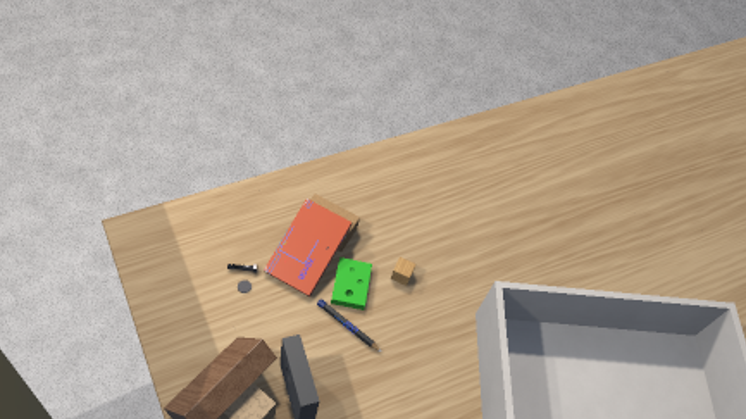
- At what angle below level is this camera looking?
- Approx. 55 degrees.
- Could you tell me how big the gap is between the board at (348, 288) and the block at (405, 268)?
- Approx. 3.0 cm.
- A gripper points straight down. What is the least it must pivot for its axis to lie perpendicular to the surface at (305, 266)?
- Approx. 20 degrees.
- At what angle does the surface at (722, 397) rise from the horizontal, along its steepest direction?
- Approx. 90 degrees.
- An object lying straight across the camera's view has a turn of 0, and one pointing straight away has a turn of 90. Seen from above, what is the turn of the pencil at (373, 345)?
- Approx. 38 degrees.
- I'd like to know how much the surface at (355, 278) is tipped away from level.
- Approx. 1 degree.
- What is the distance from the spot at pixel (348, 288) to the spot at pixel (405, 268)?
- Approx. 8.6 cm.
